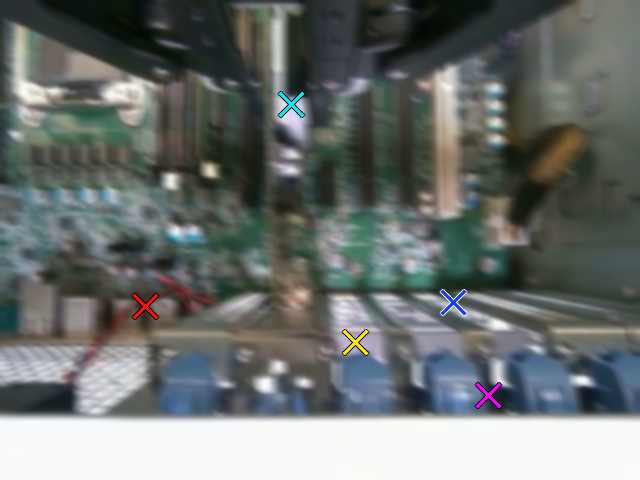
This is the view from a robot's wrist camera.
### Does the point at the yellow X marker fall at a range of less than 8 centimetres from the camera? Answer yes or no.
No.

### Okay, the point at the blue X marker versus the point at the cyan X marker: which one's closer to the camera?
The nearer one is the point at the cyan X marker.

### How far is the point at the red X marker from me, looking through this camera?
19.9 centimetres, roughly.

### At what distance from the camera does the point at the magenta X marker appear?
Estimated at 9.5 centimetres.

